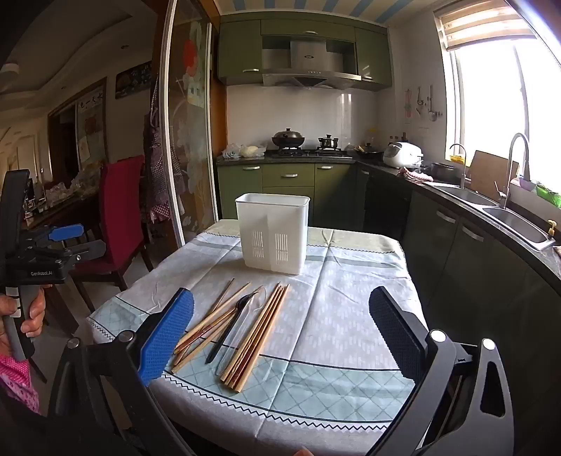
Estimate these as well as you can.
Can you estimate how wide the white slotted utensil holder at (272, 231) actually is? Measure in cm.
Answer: Around 14.1 cm.
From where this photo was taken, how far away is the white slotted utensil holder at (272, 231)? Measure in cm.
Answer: Around 42.4 cm.
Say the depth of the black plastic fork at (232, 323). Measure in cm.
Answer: Around 33.2 cm.
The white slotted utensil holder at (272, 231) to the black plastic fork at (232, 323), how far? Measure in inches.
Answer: Around 7.5 in.
